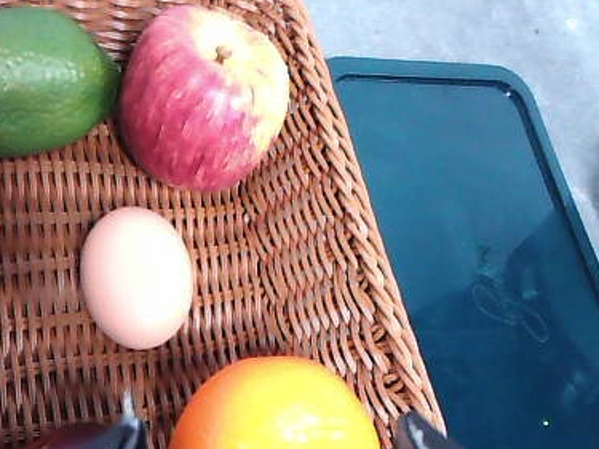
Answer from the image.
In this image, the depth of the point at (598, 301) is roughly 0.437 m.
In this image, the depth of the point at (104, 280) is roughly 0.273 m.
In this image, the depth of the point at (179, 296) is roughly 0.280 m.
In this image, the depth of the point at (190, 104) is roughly 0.289 m.
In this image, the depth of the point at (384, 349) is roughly 0.296 m.
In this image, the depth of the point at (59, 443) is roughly 0.225 m.
